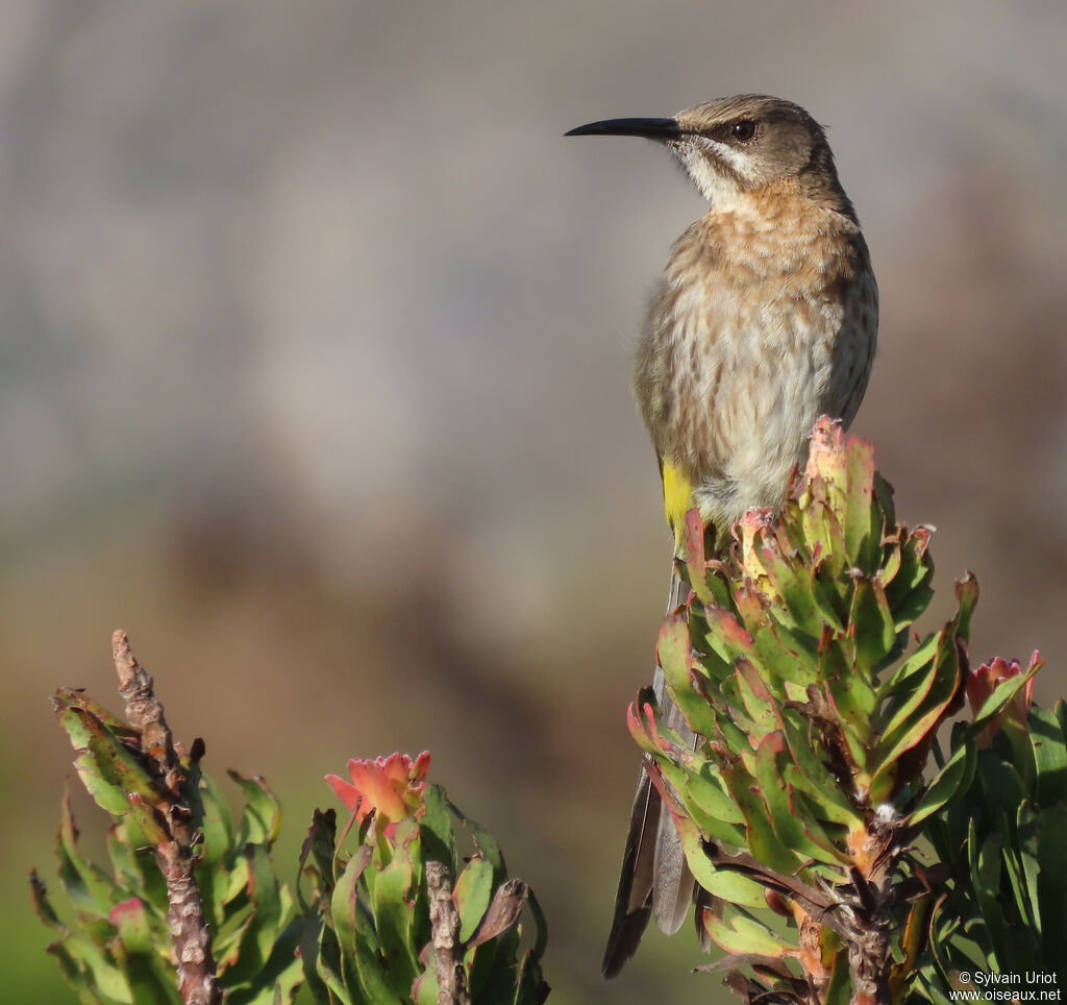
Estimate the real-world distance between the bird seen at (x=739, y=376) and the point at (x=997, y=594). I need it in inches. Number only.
6.2
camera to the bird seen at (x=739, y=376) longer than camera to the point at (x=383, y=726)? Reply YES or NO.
NO
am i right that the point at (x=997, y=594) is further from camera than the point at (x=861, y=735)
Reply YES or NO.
YES
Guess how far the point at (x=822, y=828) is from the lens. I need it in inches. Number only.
9.0
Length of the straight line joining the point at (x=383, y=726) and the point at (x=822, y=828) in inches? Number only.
13.7
